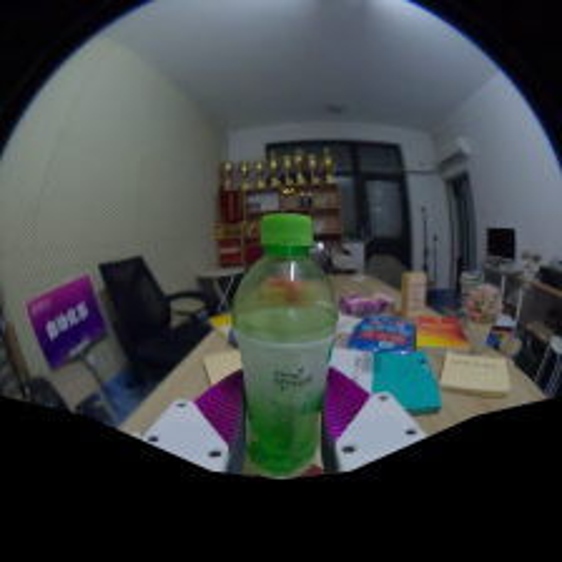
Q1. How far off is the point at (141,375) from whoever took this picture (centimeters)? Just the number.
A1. 107.8

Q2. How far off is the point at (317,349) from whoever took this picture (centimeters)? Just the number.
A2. 9.0

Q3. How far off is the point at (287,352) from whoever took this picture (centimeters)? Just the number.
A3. 8.6

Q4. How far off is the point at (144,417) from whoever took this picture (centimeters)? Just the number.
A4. 25.8

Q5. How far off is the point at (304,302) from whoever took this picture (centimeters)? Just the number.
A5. 8.9

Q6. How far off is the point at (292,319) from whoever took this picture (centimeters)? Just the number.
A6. 8.6

